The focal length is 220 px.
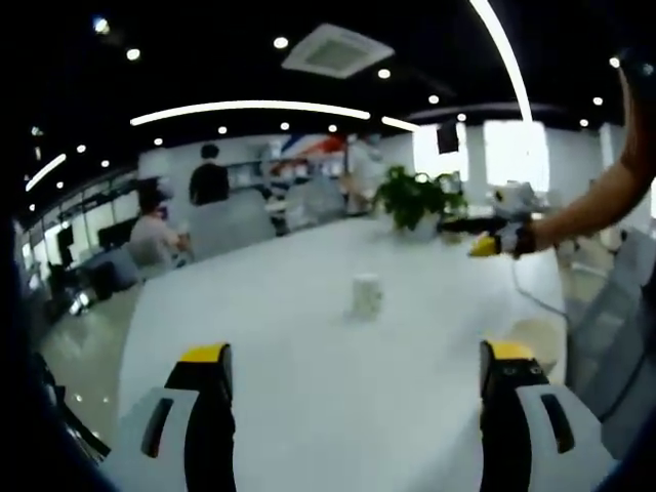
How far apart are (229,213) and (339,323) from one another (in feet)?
2.90

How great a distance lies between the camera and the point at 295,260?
30.11 inches

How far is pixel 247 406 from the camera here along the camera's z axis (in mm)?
220

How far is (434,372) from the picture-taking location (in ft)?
0.87

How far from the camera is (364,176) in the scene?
155.0 centimetres

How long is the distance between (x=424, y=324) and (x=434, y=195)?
21.30 inches

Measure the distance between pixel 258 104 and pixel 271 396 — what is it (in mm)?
3913

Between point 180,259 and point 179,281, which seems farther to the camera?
point 180,259

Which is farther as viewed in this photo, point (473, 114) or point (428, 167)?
point (428, 167)

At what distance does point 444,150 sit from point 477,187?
11.665ft

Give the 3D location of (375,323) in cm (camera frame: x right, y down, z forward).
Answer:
(5.0, 13.5, 39.8)

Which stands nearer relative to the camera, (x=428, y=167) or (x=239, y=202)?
(x=239, y=202)

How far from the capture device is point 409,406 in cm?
21.8

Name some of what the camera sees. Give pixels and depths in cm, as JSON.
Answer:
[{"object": "white table", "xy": [308, 388], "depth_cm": 25.9}, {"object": "paper cup", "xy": [367, 295], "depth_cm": 39.5}, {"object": "potted plant", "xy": [412, 200], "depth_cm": 76.8}]

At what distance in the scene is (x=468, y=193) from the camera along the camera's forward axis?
4936 millimetres

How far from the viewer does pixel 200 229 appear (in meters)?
0.87

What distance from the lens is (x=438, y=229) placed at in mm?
881

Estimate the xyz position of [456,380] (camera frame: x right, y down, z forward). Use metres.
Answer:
(0.150, 0.179, 0.239)
